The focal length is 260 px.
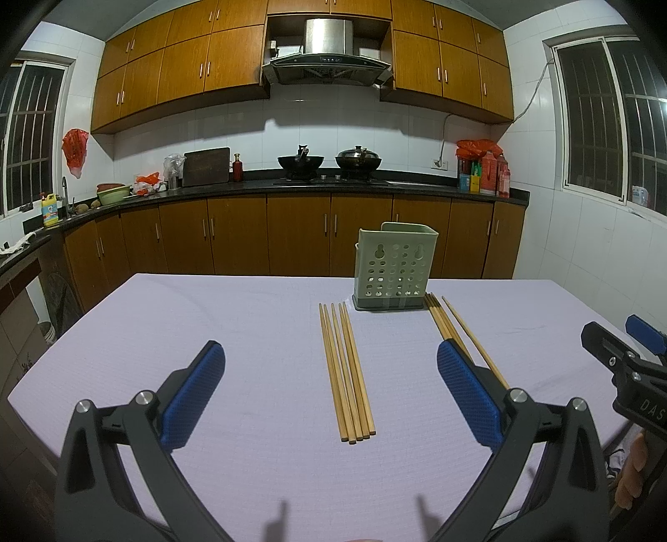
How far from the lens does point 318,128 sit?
73.36 inches

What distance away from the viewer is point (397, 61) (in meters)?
1.352

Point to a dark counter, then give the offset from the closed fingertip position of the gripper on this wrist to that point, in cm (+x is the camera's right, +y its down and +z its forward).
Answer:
[292,188], offset (-24.3, -54.4, 134.3)

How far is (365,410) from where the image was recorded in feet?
0.834

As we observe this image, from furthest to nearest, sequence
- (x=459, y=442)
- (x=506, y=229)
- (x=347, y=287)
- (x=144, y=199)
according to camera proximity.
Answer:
(x=506, y=229) → (x=144, y=199) → (x=347, y=287) → (x=459, y=442)

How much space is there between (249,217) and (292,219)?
0.273 m

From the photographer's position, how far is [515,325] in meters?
0.403

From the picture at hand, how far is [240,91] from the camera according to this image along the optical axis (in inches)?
56.89

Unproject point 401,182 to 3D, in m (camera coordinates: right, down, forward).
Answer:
(0.596, -0.781, 2.063)

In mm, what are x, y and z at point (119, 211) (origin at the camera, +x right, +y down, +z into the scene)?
(-1593, -455, 1369)

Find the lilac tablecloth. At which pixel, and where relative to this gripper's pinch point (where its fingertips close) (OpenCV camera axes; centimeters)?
[250,417], offset (-9.1, 12.6, 11.0)

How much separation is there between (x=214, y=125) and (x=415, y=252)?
7.036 ft

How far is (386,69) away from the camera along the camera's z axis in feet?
4.447

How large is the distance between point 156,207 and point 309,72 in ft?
4.791

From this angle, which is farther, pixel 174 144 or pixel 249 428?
pixel 174 144

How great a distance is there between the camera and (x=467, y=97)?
1.473 meters

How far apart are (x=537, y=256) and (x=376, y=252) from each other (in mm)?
1939

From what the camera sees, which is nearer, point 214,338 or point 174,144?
point 214,338

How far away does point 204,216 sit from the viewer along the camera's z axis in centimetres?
147.8

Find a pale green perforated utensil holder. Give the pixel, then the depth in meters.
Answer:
[394, 267], 0.432 meters
